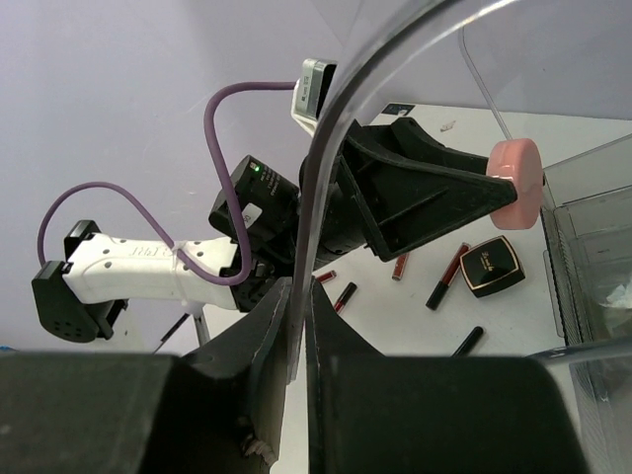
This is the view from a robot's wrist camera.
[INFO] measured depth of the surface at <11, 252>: 787 mm
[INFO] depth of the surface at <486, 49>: 580 mm
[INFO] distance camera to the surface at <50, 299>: 418 mm
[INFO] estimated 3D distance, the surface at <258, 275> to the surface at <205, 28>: 657 mm
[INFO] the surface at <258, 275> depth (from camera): 363 mm
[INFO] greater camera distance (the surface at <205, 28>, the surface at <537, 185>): the surface at <205, 28>
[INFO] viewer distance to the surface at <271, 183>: 309 mm
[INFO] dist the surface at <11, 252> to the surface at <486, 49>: 962 mm
